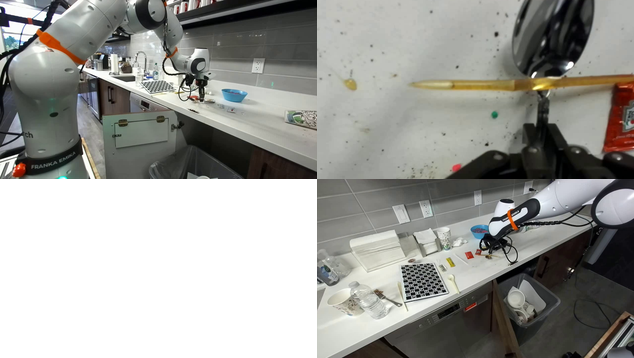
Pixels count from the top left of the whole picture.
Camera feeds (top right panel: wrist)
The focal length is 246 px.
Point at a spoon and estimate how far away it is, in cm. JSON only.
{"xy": [553, 32], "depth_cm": 12.7}
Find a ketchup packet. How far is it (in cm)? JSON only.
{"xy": [630, 130], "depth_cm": 20.2}
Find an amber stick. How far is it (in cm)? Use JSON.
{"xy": [482, 85], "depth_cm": 15.0}
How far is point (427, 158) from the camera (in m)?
0.17
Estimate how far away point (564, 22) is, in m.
0.12
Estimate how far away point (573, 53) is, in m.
0.14
